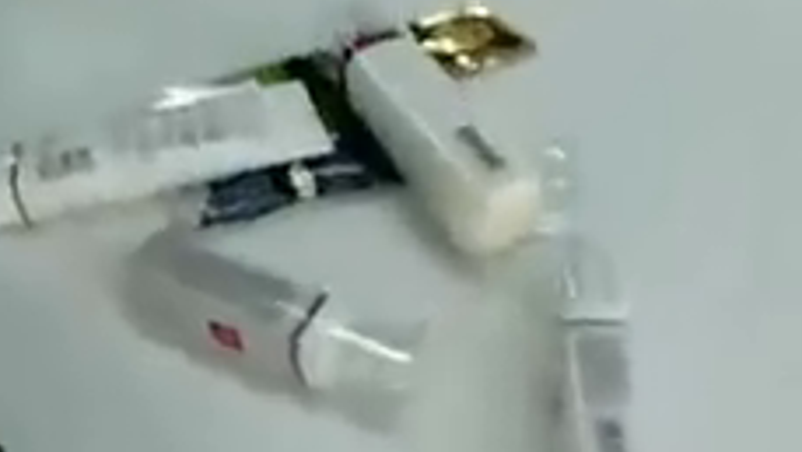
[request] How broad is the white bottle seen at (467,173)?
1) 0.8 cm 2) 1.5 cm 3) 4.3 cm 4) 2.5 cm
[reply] 3
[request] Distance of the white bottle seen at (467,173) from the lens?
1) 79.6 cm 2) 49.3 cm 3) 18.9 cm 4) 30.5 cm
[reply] 4
